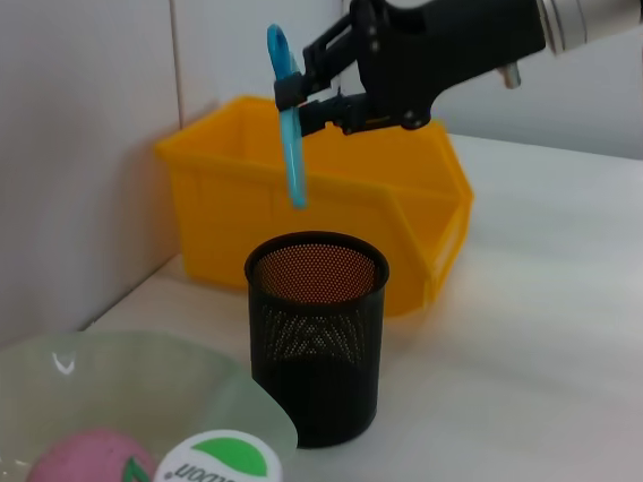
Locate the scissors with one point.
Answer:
(290, 145)

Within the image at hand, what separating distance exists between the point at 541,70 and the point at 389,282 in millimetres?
473

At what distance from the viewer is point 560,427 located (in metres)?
0.431

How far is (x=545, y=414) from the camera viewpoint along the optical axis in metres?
0.440

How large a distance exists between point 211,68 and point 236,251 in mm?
179

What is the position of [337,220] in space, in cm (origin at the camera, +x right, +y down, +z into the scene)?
(1.1, -1.5, 48.0)

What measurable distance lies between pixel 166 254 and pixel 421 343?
237 millimetres

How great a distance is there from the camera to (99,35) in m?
0.462

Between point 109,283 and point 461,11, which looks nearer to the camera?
point 461,11

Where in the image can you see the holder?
(316, 335)

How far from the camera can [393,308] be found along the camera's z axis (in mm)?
502

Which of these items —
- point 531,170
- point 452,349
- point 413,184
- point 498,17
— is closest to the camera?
point 498,17

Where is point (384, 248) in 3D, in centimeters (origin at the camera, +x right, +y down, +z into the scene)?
(4.3, 0.5, 47.6)

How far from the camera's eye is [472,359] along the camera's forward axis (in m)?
0.486

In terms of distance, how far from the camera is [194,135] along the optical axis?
54.7 cm

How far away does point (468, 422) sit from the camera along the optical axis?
43.3 centimetres

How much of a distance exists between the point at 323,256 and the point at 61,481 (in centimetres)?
19.5

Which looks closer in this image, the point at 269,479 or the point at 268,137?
the point at 269,479

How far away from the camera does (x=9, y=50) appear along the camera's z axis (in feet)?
1.297
